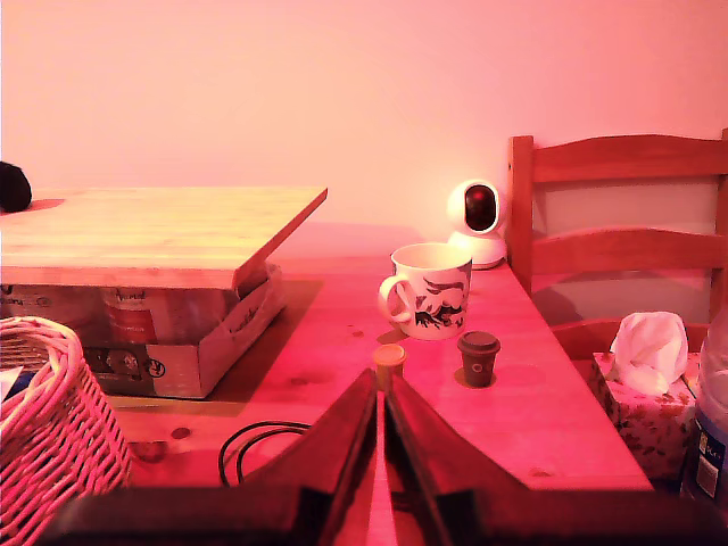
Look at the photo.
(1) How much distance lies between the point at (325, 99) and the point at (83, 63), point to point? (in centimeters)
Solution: The actual distance between the point at (325, 99) and the point at (83, 63) is close to 35 cm.
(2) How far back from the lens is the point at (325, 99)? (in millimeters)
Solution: The depth of the point at (325, 99) is 755 mm.
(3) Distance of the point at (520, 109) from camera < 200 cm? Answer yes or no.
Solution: yes
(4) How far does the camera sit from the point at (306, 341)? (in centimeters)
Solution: Measured from the camera, the point at (306, 341) is 54 cm away.
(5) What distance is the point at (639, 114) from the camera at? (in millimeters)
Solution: From where the picture was taken, the point at (639, 114) is about 765 mm away.
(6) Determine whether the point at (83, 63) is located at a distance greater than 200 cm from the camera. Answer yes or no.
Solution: no
